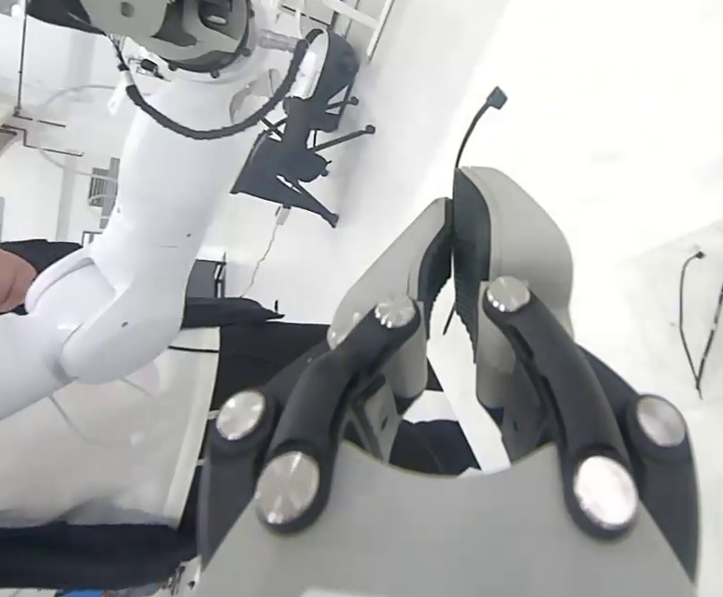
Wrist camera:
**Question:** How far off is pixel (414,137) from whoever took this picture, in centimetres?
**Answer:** Around 192.4 centimetres.

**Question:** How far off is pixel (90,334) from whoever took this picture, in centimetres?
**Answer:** Around 47.4 centimetres.

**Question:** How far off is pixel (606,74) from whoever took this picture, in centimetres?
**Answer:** Around 29.7 centimetres.

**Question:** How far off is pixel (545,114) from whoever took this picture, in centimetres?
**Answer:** Around 36.1 centimetres.

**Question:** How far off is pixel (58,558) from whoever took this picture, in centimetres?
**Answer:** Around 72.3 centimetres.

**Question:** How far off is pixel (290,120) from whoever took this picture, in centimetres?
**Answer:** Around 257.7 centimetres.

